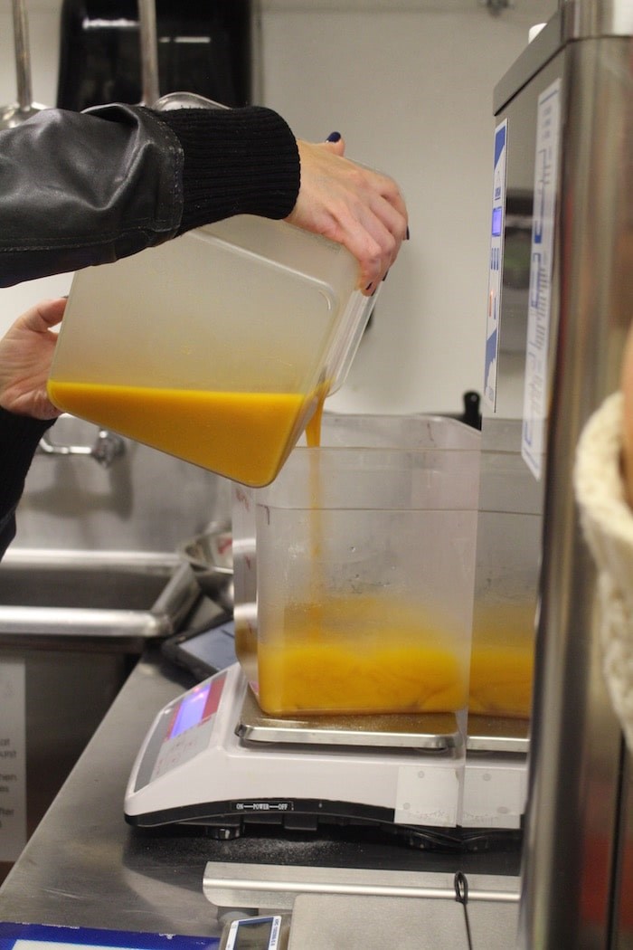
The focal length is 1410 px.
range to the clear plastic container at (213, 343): 107.4 centimetres.
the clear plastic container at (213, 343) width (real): 19.6 centimetres.
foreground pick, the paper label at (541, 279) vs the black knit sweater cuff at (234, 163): The paper label.
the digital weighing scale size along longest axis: 32.5 centimetres.
